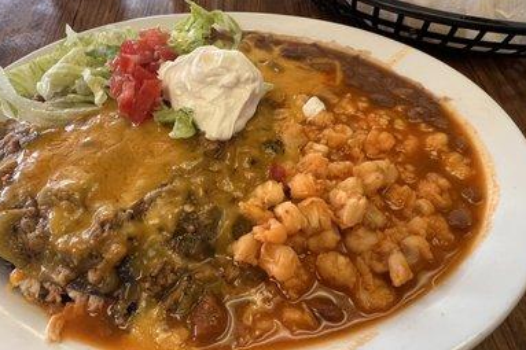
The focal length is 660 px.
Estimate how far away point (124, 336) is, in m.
0.280
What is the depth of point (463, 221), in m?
0.316
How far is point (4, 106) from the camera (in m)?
0.352
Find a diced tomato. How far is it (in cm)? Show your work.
Location: (139, 74)
Edge pixels: (128, 118), (151, 29)
Size in pixels = √((151 - 128)² + (118 - 29)²) = 92 px
True size ≈ 4.9 cm
Depth = focal length · true size / size in pixels = 660 · 4.9 / 92 = 35.2 cm
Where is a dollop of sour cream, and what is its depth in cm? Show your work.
Location: (214, 89)
Edge pixels: (162, 65), (256, 107)
Size in pixels = √((256 - 162)² + (107 - 65)²) = 103 px
True size ≈ 5.3 cm
Depth = focal length · true size / size in pixels = 660 · 5.3 / 103 = 34.0 cm
